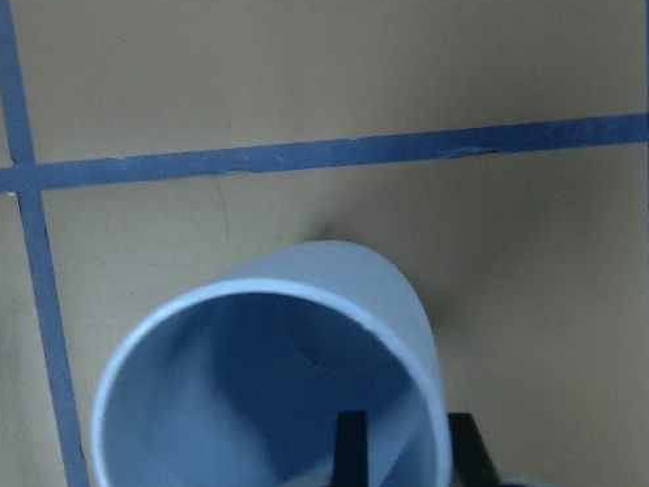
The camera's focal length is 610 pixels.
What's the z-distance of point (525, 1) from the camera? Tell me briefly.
It's about 0.201 m away.

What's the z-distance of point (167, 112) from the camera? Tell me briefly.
It's about 0.228 m away.

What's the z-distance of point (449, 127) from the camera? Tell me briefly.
It's about 0.213 m away.

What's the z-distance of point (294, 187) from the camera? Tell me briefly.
It's about 0.226 m away.

